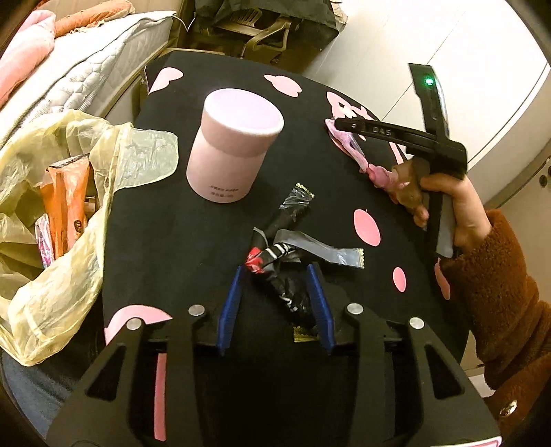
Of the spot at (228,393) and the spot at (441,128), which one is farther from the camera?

I think the spot at (441,128).

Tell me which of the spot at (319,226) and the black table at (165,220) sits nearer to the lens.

The black table at (165,220), it seems.

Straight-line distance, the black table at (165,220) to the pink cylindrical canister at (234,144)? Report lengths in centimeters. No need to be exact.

About 7 centimeters apart.

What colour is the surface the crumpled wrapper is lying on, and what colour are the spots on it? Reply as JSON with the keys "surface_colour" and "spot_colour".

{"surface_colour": "black", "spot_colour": "pink"}

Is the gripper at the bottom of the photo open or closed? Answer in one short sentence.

The gripper is open.

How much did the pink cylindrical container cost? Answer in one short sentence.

The photo doesn't show what the container cost, so I can't tell.

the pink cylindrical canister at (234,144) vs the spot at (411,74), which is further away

The spot at (411,74), by depth.

